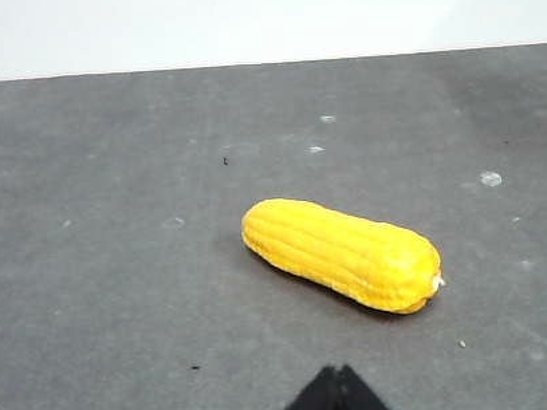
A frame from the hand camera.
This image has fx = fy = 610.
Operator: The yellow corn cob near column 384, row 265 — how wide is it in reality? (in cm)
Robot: 4 cm
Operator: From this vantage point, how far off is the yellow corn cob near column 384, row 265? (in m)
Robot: 0.30 m
